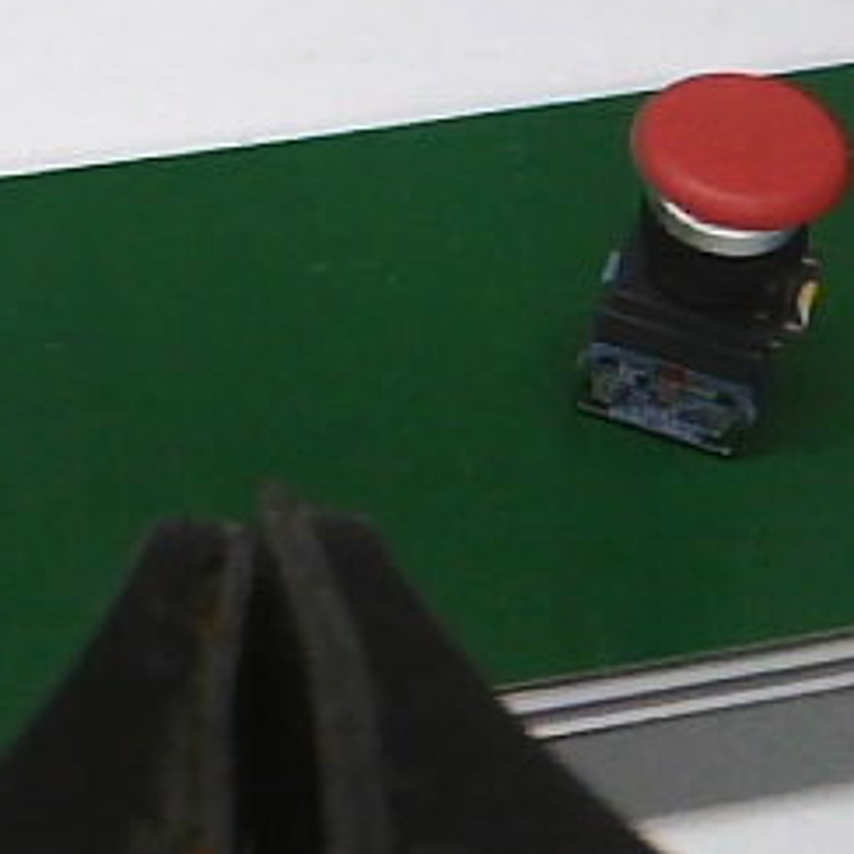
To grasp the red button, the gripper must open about 3.7 cm.
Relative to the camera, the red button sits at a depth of 31.0 cm.
